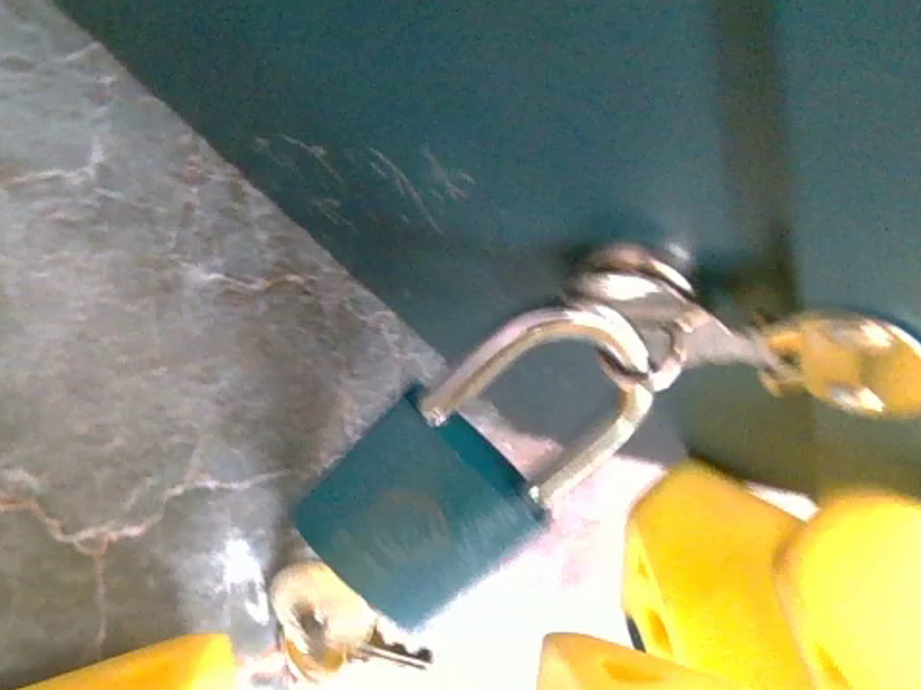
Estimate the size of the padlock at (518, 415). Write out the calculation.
Physical size: about 4.5 cm
Opposite edges: (348, 585), (618, 316)
Size in pixels = sqrt((618 - 348)^2 + (585 - 316)^2) = 381 px
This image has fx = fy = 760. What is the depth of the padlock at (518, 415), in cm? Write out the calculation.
Distance = focal length * physical size / size in pixels = 760 * 4.5 / 381 = 9.0 cm
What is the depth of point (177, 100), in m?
0.08
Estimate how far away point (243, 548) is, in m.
0.10
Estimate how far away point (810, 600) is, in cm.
8.6
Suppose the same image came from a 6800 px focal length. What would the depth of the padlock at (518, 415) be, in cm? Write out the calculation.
Distance = focal length * physical size / size in pixels = 6800 * 4.5 / 381 = 80.3 cm
